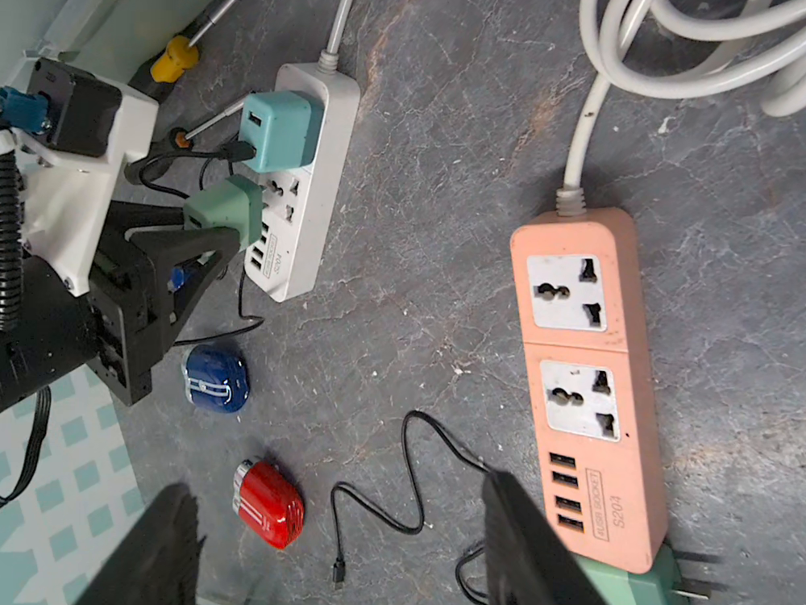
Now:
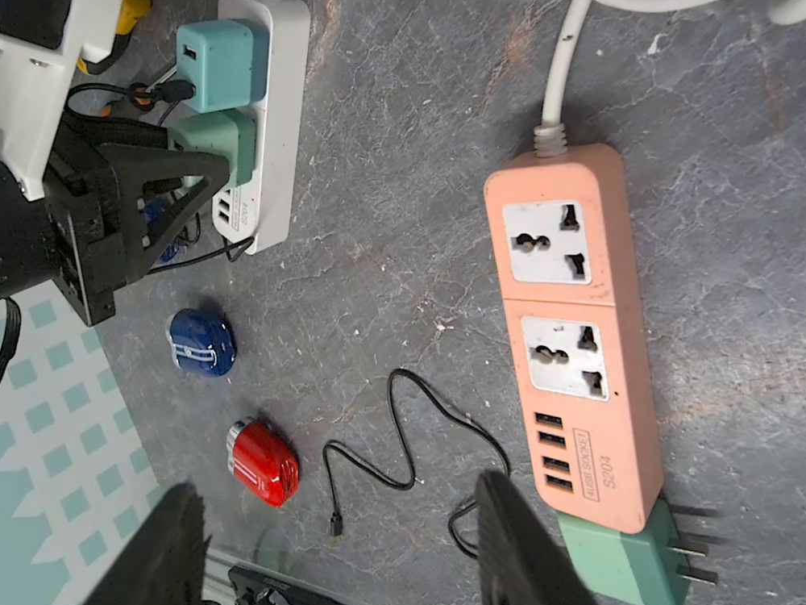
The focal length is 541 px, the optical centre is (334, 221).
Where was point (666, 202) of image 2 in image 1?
[673, 262]
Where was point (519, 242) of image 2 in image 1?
[540, 291]
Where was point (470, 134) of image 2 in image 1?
[496, 192]
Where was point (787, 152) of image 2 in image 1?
[779, 224]
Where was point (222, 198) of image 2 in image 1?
[255, 247]
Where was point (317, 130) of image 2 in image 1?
[350, 181]
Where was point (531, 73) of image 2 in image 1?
[554, 142]
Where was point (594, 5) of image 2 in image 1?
[612, 88]
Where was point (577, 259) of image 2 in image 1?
[594, 308]
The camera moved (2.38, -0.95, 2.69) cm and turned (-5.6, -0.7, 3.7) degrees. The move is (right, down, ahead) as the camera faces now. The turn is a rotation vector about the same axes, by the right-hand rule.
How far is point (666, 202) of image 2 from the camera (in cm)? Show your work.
Match in image 1: (673, 262)
Lens distortion: small
With the camera's turn undone = (673, 262) rotated by (5.6, 0.7, -3.7) degrees = (682, 187)
Disparity in x = 682 - 666 = 16 px
Pixels from centre = 682 - 334 = 348 px
Depth = (focal length * move right - pixels from centre * move ahead) / disparity = (541 * 2.38 - 348 * 2.69) / 16 = (1287.58 - 936.12) / 16 = 351.46 / 16 = 22.0 cm
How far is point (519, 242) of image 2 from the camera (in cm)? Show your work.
Match in image 1: (540, 291)
Lens distortion: small
With the camera's turn undone = (540, 291) rotated by (5.6, 0.7, -3.7) degrees = (549, 224)
Disparity in x = 549 - 519 = 30 px
Pixels from centre = 549 - 334 = 215 px
Depth = (focal length * move right - pixels from centre * move ahead) / disparity = (541 * 2.38 - 215 * 2.69) / 30 = (1287.58 - 578.35) / 30 = 709.23 / 30 = 23.6 cm
